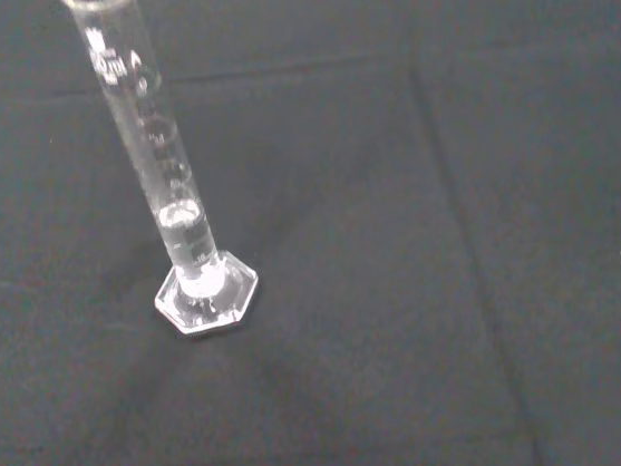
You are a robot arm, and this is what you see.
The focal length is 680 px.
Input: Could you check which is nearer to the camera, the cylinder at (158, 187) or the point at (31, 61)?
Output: That would be the cylinder at (158, 187).
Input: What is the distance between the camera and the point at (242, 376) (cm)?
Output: Looks like 37.3 centimetres.
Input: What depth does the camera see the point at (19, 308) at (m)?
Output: The point at (19, 308) sits about 0.424 metres away.
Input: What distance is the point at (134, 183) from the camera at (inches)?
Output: 19.5 inches.
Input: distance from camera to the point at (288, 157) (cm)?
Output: It's about 49.8 centimetres away.
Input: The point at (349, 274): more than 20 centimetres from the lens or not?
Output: yes
